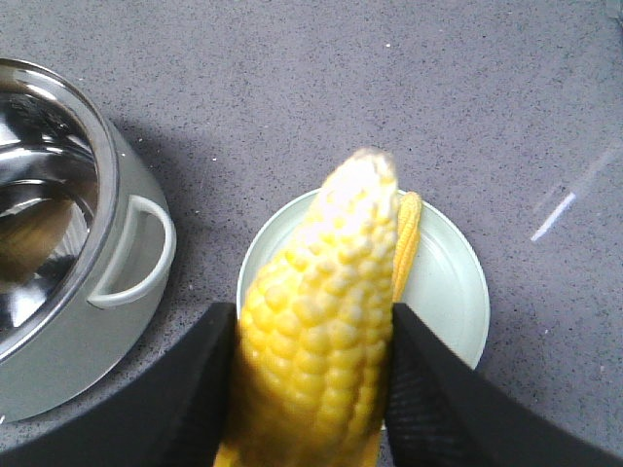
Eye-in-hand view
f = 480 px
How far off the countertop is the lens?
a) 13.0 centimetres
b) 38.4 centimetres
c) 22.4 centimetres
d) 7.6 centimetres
b
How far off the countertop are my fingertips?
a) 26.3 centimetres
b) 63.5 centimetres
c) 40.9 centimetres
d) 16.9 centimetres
a
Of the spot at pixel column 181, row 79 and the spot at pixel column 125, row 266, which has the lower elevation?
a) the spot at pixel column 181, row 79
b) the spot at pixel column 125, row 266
a
